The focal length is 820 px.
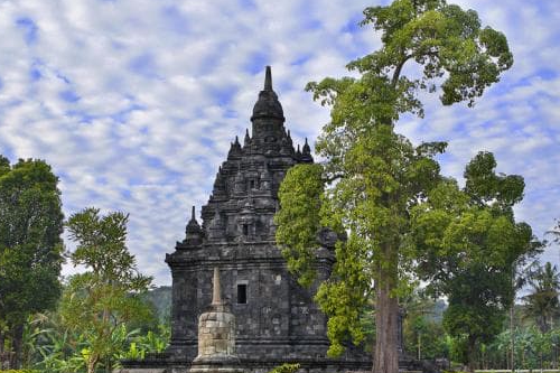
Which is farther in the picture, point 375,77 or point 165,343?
point 165,343

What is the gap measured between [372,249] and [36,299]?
31.4 meters

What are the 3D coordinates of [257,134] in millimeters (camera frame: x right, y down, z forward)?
(-1419, -3222, 51489)

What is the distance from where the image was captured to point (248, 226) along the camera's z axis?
1824 inches

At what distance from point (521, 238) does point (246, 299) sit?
1746 cm

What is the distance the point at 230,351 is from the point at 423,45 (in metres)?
14.5

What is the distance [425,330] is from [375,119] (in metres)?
46.9

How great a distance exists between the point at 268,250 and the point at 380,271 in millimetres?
13505

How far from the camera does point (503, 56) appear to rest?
3338 centimetres

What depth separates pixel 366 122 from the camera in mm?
32877

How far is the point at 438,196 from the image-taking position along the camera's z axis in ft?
104

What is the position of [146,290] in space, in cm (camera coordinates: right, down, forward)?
(-247, 193, 1529)

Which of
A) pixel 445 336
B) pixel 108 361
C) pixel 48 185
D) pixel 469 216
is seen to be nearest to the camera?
pixel 469 216

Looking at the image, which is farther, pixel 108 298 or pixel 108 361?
pixel 108 361

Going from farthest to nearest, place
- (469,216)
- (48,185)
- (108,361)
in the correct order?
(48,185)
(108,361)
(469,216)

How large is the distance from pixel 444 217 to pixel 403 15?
899cm

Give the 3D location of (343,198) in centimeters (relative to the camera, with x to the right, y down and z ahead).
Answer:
(249, 48, 3209)

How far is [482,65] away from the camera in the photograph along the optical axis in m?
32.6

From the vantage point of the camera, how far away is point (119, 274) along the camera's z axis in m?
14.9

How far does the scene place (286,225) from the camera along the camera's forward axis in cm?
3420

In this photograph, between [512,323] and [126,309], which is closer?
[126,309]

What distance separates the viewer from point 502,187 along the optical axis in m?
33.9

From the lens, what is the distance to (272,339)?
43.4 m
